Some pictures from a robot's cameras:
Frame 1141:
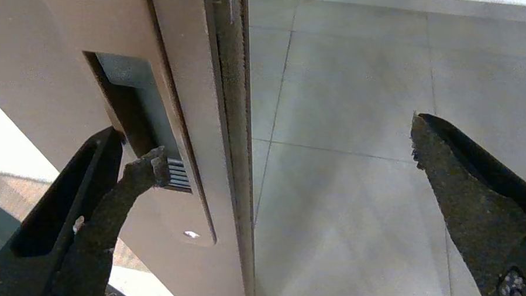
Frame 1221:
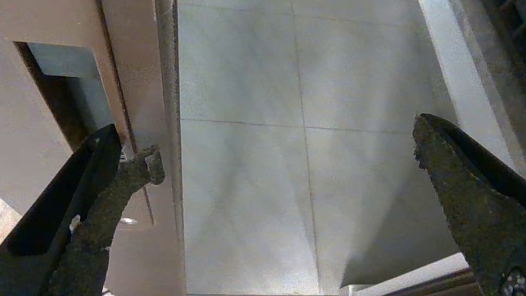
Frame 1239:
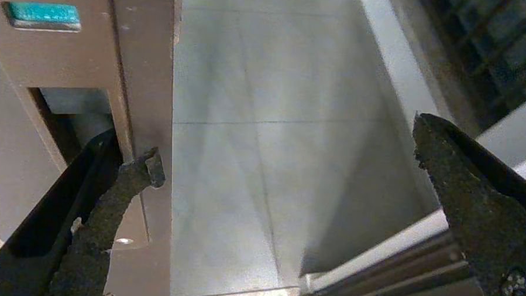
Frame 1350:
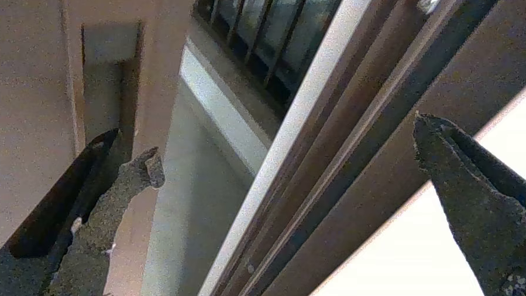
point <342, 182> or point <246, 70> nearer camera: point <342, 182>
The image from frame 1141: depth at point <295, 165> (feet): 4.4
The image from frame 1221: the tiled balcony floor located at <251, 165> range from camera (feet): 4.3
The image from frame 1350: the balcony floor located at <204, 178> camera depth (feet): 4.7
